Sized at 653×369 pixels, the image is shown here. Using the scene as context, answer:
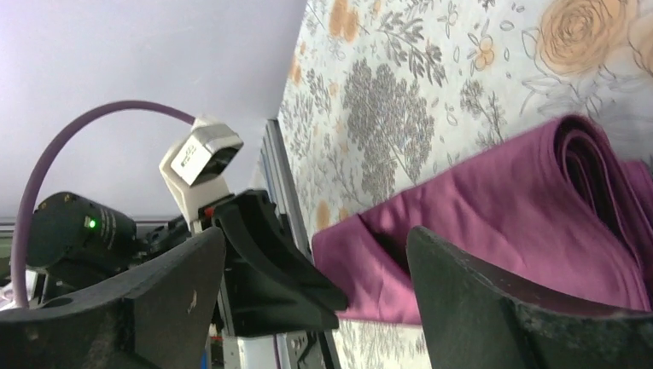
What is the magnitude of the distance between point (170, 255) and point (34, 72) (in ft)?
1.913

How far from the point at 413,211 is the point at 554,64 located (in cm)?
10.6

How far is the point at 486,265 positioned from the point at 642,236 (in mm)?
70

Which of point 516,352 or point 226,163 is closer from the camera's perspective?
point 516,352

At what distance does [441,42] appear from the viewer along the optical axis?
23.5 centimetres

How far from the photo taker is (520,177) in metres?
0.149

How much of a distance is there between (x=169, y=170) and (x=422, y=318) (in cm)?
21.4

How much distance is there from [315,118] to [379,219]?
216mm

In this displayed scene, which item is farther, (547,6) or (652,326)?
(547,6)

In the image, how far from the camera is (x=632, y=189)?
12.9 centimetres

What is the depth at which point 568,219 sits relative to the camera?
13.5cm

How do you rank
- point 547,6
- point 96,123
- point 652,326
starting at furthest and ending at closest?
point 96,123
point 547,6
point 652,326

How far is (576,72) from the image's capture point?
0.155m

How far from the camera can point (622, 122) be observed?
139mm

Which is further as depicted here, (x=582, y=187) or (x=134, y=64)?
(x=134, y=64)

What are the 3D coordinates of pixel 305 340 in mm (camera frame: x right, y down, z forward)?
(-25, 184, 431)

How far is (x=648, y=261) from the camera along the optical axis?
124 millimetres

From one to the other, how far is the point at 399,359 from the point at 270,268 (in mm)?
115

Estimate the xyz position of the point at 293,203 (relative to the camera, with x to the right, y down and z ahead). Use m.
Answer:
(-0.049, 0.028, 0.542)

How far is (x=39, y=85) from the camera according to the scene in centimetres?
53.1

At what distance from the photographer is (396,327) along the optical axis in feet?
0.895

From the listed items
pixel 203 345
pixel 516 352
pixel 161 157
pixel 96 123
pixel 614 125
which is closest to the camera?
pixel 516 352

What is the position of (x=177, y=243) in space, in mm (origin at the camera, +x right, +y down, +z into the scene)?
(-119, 47, 290)
